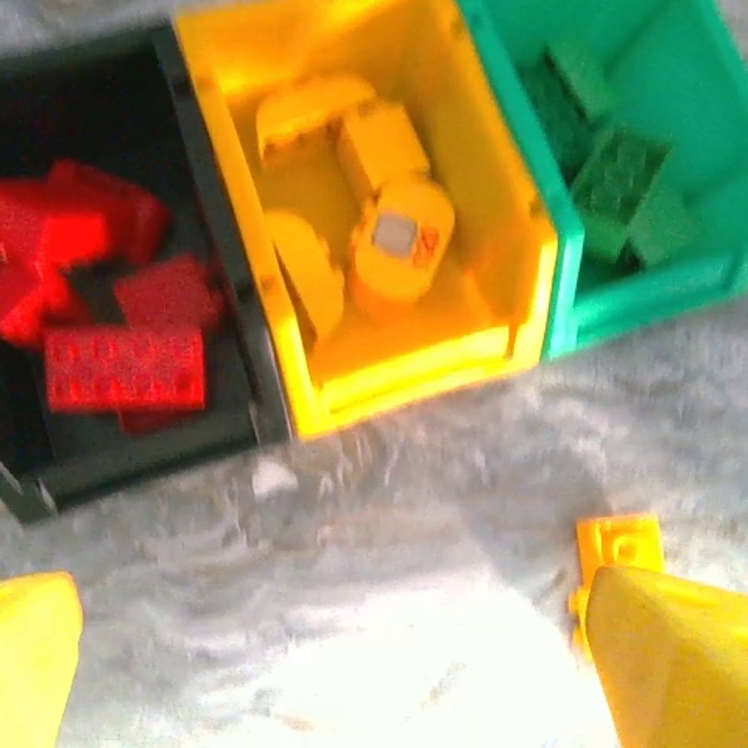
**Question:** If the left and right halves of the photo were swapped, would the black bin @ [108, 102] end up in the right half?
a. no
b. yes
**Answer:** b

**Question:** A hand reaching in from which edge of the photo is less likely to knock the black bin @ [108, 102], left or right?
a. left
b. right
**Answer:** b

